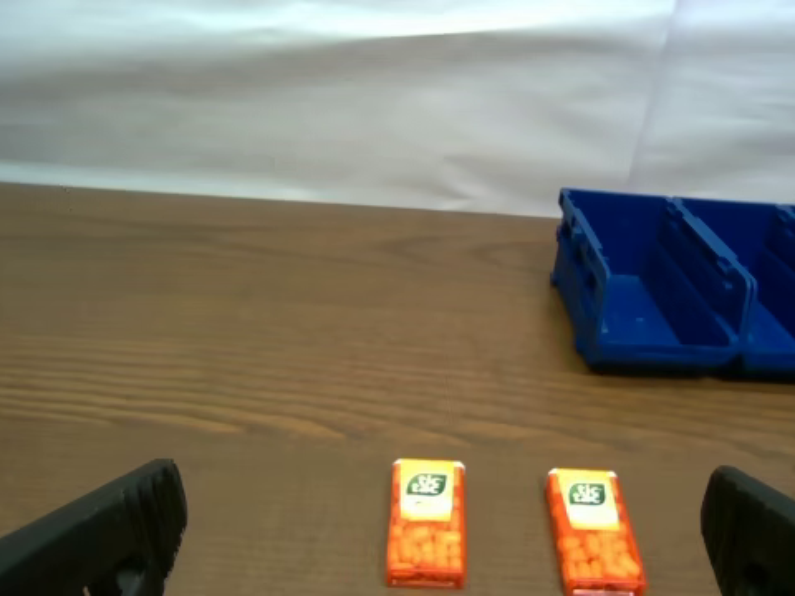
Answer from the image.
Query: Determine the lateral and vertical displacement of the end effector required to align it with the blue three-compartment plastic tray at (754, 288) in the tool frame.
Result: right 0.194 meters / down 0.075 meters
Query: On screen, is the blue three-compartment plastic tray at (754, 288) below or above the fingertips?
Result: above
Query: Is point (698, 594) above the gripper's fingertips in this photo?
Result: no
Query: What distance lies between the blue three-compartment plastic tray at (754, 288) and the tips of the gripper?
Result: 0.330 meters
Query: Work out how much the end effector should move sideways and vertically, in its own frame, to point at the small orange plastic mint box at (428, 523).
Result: left 0.009 meters / down 0.138 meters
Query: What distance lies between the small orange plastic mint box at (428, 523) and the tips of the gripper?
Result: 0.178 meters
